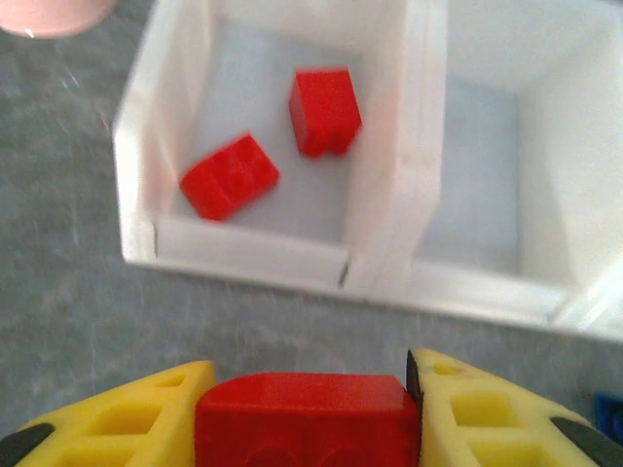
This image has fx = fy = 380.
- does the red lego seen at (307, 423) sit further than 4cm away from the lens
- Yes.
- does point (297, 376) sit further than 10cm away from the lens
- No.
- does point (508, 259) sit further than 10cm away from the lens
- Yes.
